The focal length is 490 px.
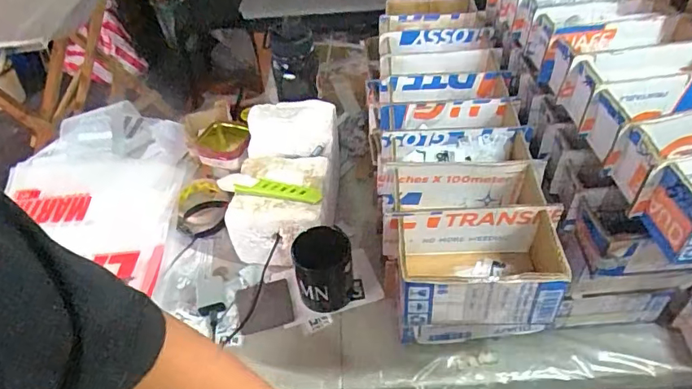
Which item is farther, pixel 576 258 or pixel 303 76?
pixel 303 76

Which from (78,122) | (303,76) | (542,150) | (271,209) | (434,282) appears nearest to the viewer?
(434,282)

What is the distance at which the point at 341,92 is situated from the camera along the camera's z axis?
118.8 centimetres

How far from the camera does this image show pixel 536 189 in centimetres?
57.2

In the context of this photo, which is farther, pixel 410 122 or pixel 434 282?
pixel 410 122

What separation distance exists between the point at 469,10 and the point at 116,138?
2.381 ft

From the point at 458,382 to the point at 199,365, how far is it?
399mm

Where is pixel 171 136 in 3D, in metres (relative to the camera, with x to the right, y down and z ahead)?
(-0.365, -0.122, 1.024)

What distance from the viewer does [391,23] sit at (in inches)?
33.55

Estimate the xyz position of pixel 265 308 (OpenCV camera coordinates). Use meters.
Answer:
(-0.117, 0.165, 0.713)

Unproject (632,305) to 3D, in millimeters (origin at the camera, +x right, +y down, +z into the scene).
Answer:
(365, 142, 623)

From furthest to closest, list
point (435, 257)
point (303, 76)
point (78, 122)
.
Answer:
point (78, 122) → point (303, 76) → point (435, 257)

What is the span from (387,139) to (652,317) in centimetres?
42.0

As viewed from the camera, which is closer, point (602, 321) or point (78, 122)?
point (602, 321)

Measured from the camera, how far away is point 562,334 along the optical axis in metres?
0.658

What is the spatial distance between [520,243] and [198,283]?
0.472 meters

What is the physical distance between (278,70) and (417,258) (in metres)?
0.443

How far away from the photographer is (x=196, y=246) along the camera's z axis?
0.812m

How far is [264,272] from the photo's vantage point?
0.766 meters

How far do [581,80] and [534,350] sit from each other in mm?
349

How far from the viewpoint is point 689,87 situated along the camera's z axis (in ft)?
1.720

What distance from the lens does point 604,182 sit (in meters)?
0.528

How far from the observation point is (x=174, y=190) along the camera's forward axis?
91.5 centimetres
